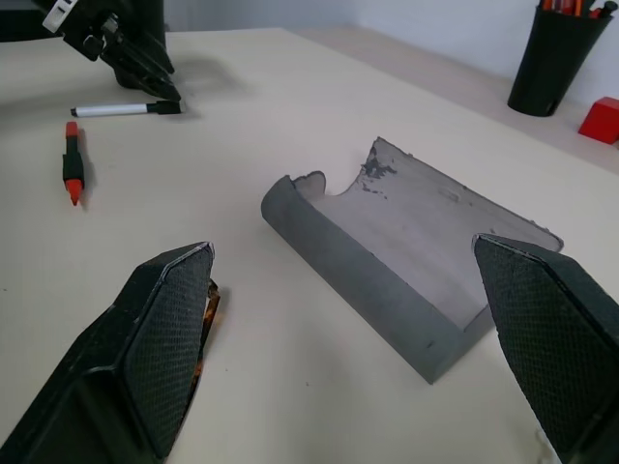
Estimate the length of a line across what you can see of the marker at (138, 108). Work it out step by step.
Real span ≈ 10.7 cm
Opposite edges: (71, 110), (180, 107)
Span in the image = √((180 - 71)² + (110 - 107)²) = 109 px
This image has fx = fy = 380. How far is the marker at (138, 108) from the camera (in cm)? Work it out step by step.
Distance from the camera = focal length · real span / span in the image = 380 · 10.7 / 109 = 37.3 cm
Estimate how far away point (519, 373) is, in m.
0.079
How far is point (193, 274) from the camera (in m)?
0.088
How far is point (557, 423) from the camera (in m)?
0.068
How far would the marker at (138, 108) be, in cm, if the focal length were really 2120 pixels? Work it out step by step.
Distance from the camera = focal length · real span / span in the image = 2120 · 10.7 / 109 = 208.1 cm
